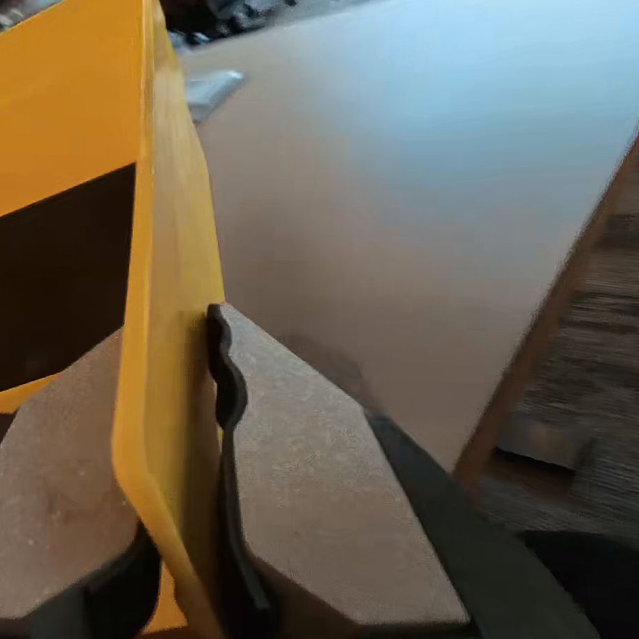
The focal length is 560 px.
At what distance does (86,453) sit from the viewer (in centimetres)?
8.0

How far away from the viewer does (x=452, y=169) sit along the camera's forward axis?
42.8cm

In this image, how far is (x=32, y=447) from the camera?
7.9 centimetres

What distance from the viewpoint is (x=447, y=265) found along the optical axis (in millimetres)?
355

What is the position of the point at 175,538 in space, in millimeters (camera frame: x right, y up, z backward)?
(-21, -32, -77)

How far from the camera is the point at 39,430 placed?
8.2cm

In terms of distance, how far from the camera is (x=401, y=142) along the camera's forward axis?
18.80 inches

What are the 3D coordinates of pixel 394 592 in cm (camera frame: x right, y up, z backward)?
(0.8, -3.3, -6.9)

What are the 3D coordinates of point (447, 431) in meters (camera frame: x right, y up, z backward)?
(0.055, -0.053, -0.270)

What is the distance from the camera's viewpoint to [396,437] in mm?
94

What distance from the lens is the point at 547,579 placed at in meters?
0.07

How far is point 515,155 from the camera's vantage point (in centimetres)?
41.5

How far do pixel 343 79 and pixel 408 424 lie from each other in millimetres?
445
